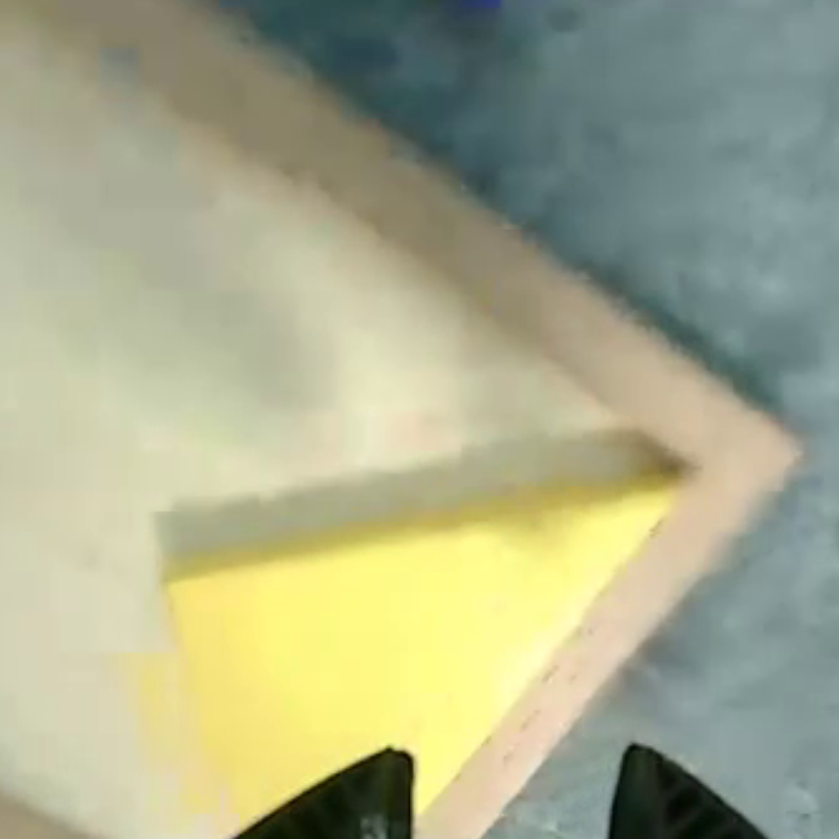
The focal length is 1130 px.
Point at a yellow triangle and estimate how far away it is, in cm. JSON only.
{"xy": [336, 648], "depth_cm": 15.4}
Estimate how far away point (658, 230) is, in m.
0.141
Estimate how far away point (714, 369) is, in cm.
14.8
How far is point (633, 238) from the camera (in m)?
0.141
